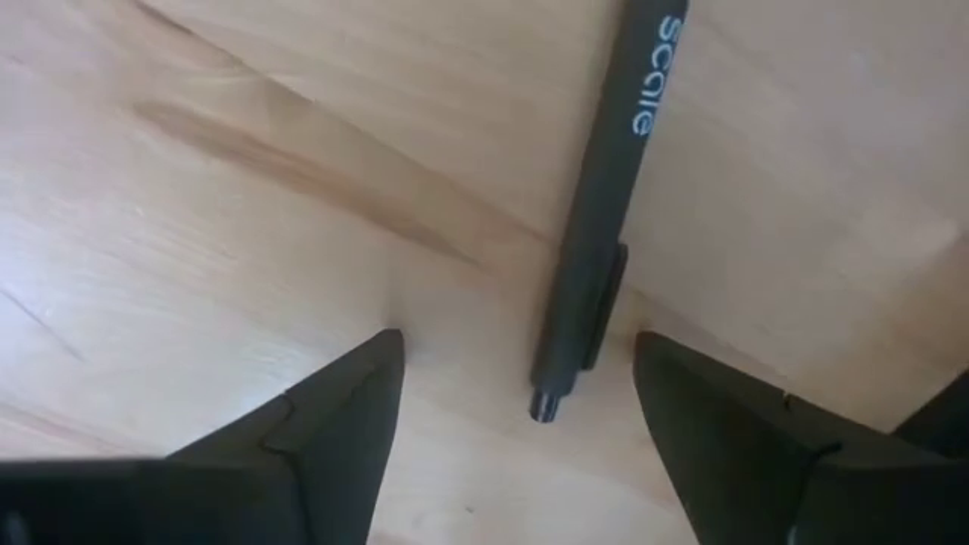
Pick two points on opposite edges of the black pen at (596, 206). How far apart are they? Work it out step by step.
Physical size: about 1.1 cm
Edge pixels: (572, 201), (625, 214)
Size in the image = sqrt((625 - 572)^2 + (214 - 201)^2) = 55 px
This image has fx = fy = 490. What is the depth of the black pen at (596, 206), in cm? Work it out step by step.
Distance = focal length * physical size / size in the image = 490 * 1.1 / 55 = 9.8 cm
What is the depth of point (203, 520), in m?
0.038
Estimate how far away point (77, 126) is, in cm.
8.8
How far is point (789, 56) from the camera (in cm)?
8.5
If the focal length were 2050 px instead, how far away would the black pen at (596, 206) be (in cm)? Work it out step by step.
Distance = focal length * physical size / size in the image = 2050 * 1.1 / 55 = 41.0 cm
